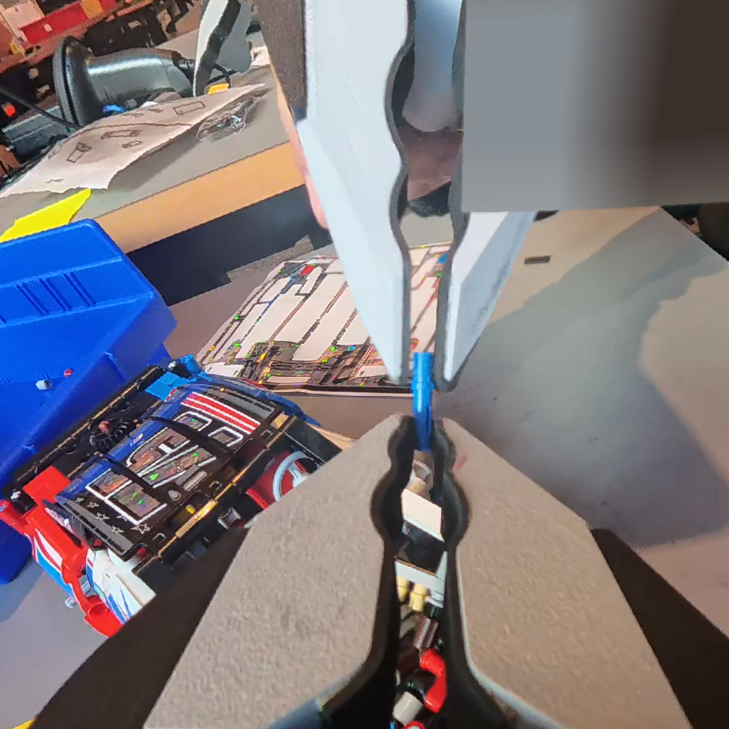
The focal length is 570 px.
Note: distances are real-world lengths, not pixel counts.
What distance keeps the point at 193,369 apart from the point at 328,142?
0.200 metres

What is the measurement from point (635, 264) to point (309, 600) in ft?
1.025

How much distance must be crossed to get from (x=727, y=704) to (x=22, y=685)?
0.948 ft

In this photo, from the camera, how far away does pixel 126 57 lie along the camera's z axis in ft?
2.324

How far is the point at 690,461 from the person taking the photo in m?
0.208

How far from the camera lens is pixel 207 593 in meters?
0.080

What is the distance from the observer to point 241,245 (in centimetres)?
52.1

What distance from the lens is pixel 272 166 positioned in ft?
1.557

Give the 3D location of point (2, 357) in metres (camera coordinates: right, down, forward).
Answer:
(-0.287, 0.003, 0.498)

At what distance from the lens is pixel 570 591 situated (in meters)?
0.075

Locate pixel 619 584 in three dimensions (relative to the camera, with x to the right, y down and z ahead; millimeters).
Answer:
(38, 33, 76)

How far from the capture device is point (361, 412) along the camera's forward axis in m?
0.311

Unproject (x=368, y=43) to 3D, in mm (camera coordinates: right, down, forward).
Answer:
(2, -73, 152)

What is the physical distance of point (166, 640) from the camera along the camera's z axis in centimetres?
7.3

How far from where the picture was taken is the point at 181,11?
450.9 centimetres
